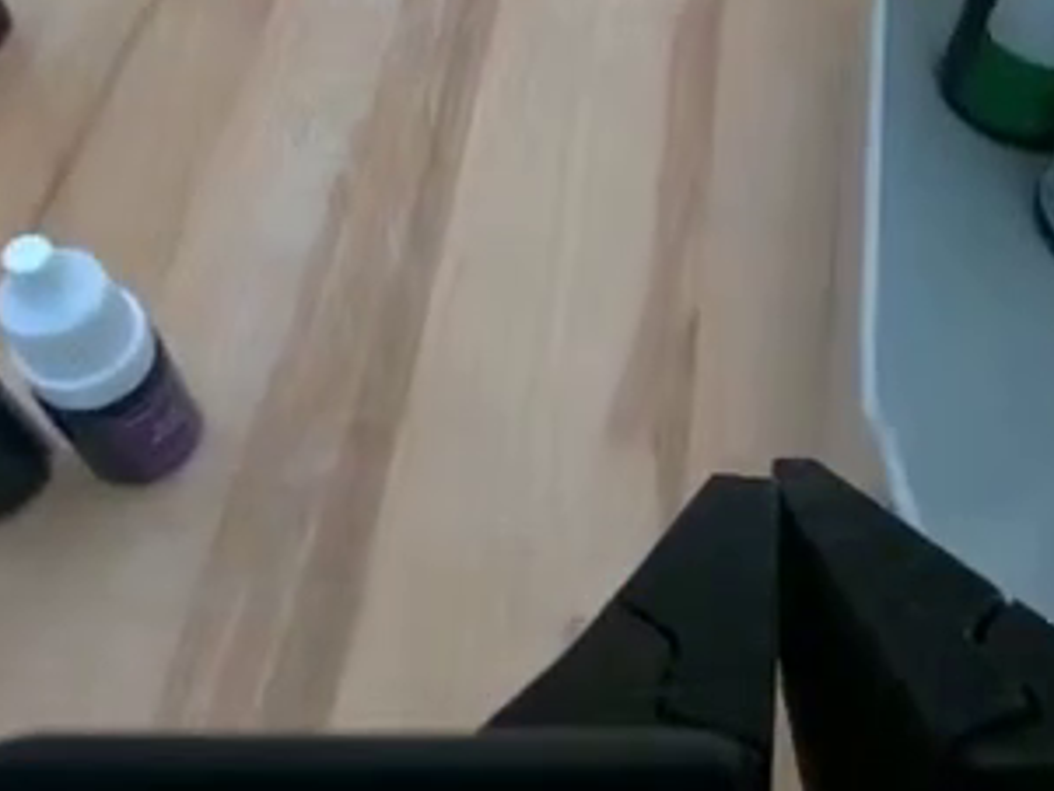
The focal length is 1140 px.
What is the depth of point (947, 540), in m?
0.176
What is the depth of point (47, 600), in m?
0.165
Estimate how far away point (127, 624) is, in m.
0.164
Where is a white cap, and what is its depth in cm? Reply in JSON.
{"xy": [75, 323], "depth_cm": 14.6}
